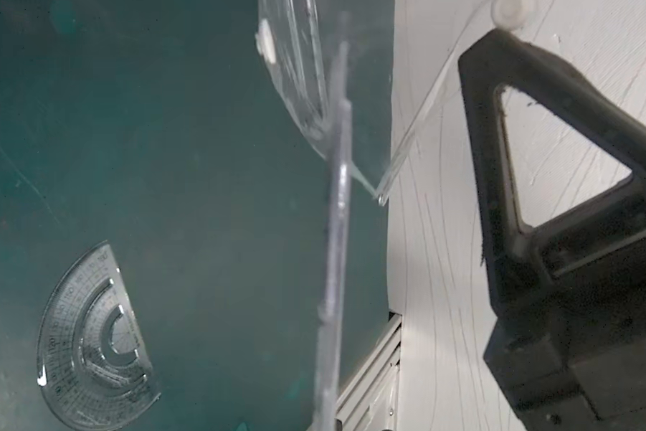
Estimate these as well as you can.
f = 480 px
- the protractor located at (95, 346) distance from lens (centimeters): 23.7
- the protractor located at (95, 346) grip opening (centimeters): 5.2
